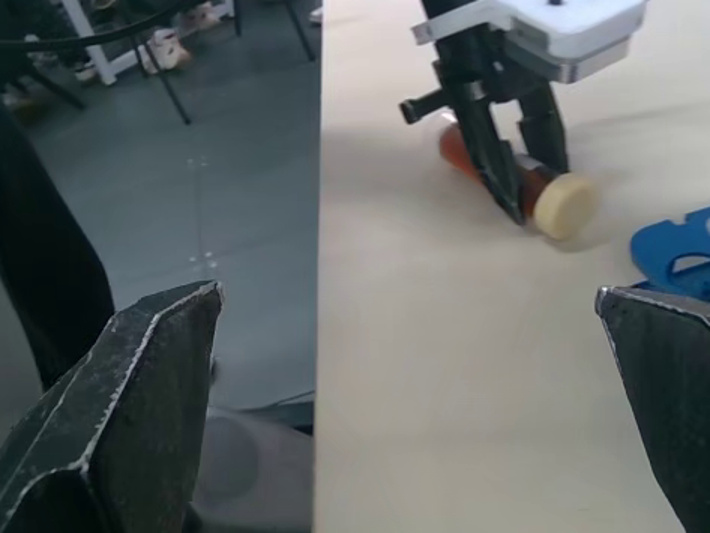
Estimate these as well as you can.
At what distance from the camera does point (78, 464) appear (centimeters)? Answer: 5.7 centimeters
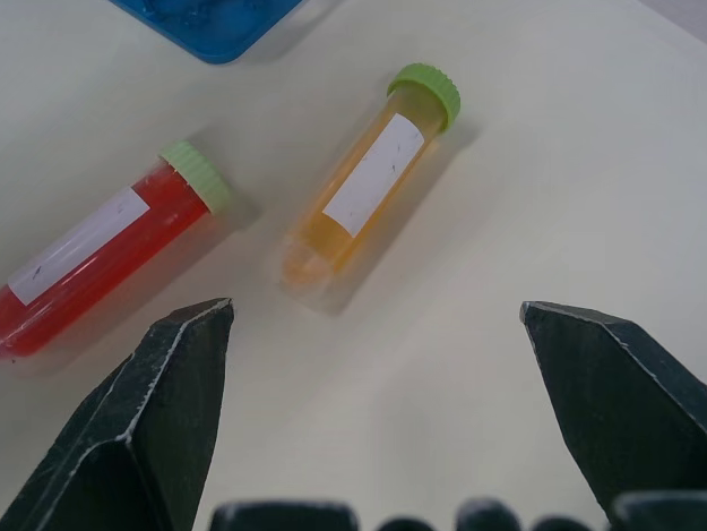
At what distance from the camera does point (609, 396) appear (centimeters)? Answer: 7.2 centimeters
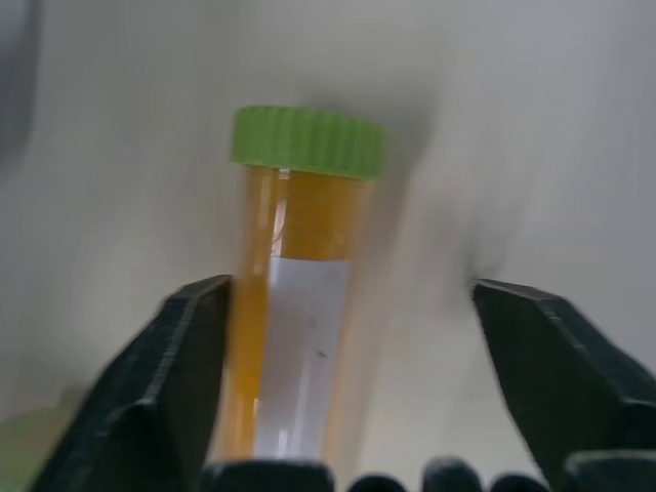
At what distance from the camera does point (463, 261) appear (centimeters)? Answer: 11.3 centimeters
